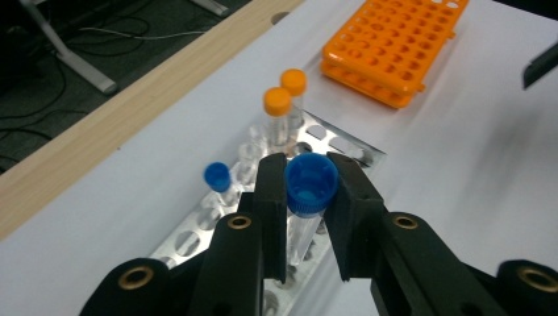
Input: Report the depth value at the orange rack at pixel (387, 45).
A. 275.5cm
B. 37.4cm
C. 141.6cm
D. 72.7cm
Output: B.
Input: Check whether the distance from the camera to the surface at (80, 182) is below 14cm.
A. No
B. Yes
Output: A.
Input: How far is the surface at (133, 17) from where the picture was taken?
A. 286.4cm
B. 47.1cm
C. 86.0cm
D. 157.0cm
Output: D.
Input: Which has the larger depth value, the blue-capped tube at pixel (309, 188) or the surface at (38, 195)?
A. the surface at (38, 195)
B. the blue-capped tube at pixel (309, 188)
Output: A.
Input: Is the gap between the camera and the surface at (208, 256) smaller than 3cm?
A. No
B. Yes
Output: A.
Input: How far away from the viewer does the surface at (412, 238) sit?
A. 14.4cm
B. 6.5cm
C. 9.7cm
Output: B.
Input: Need depth of the surface at (267, 252) from the camera.
A. 3.0cm
B. 12.7cm
C. 4.9cm
D. 7.9cm
Output: D.
